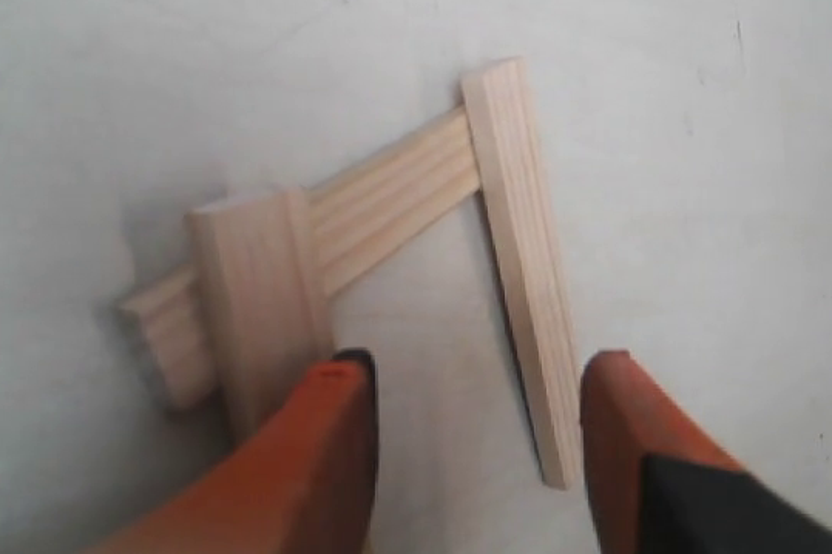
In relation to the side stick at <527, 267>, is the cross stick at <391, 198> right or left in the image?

Left.

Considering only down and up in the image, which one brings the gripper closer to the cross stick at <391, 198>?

Up.

